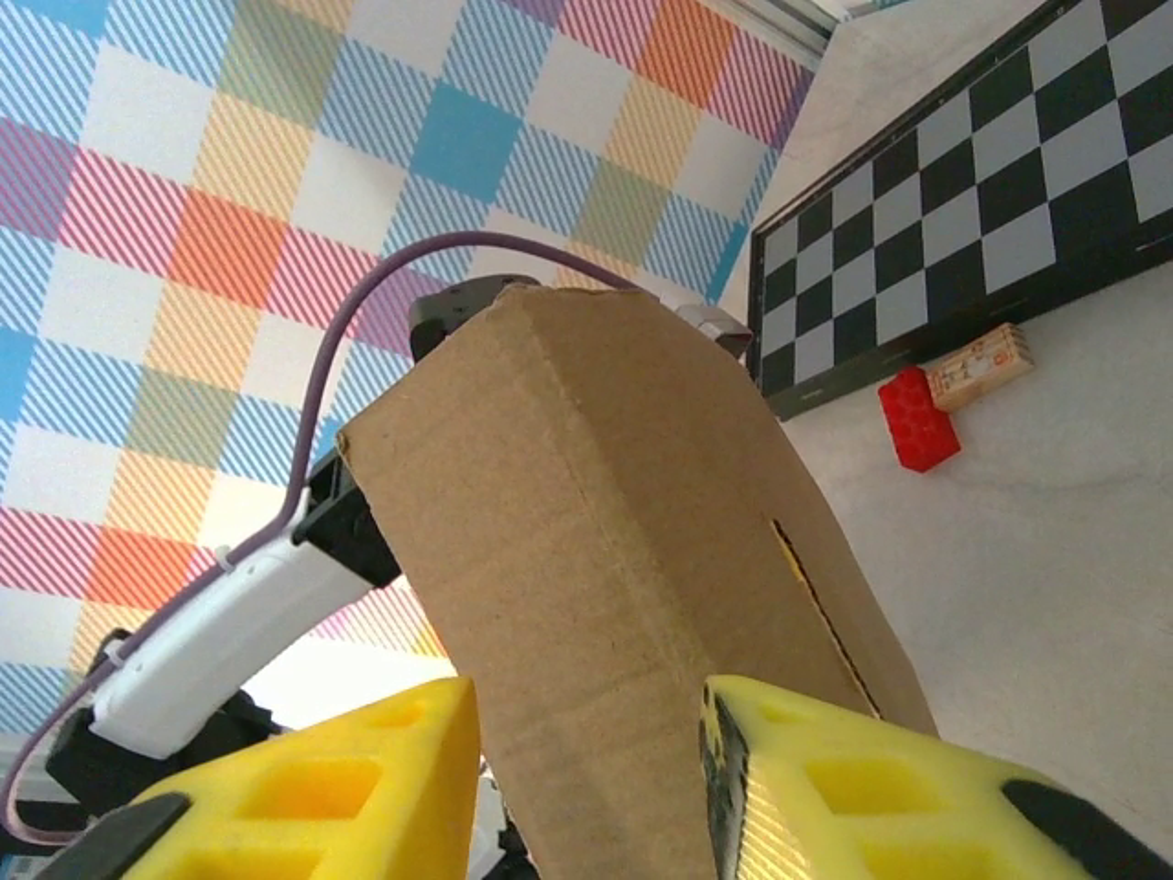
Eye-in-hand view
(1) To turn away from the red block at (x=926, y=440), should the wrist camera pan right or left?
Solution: left
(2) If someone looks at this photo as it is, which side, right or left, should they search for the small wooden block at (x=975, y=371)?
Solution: right
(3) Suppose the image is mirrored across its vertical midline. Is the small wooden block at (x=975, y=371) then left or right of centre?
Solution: left
